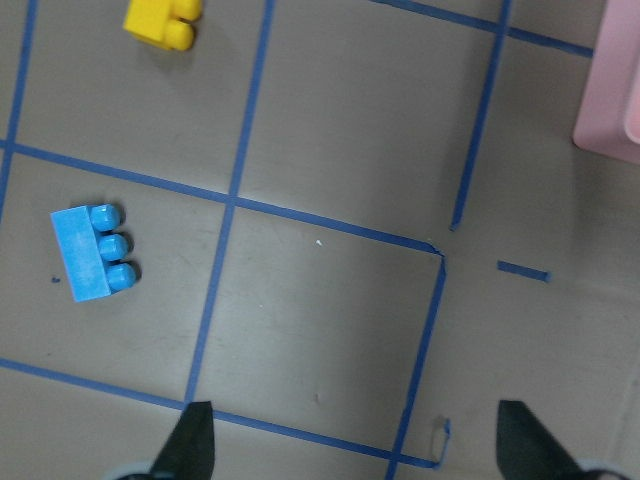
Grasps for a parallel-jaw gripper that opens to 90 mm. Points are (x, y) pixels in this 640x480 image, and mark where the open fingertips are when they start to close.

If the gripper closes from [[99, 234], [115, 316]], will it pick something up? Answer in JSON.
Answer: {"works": false, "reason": "finger_hits_object"}

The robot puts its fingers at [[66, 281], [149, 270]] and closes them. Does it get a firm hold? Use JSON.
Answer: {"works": true}

